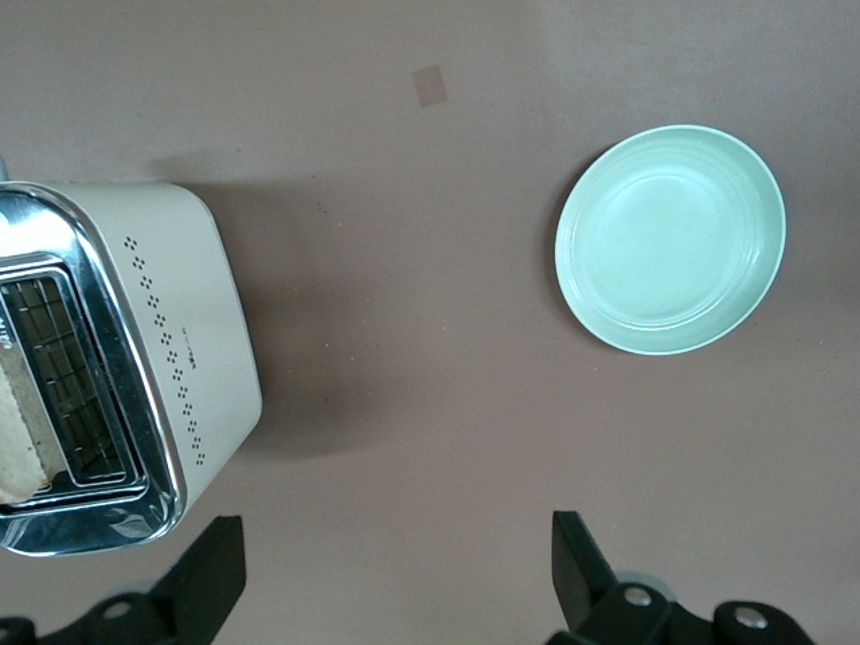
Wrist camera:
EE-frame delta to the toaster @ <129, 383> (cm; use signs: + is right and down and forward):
-18.1, -1.3, 16.1
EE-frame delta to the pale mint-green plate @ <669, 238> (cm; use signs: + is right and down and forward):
22.2, -11.6, 31.4
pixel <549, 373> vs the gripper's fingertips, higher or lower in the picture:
higher
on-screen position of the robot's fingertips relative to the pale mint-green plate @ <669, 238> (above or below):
below
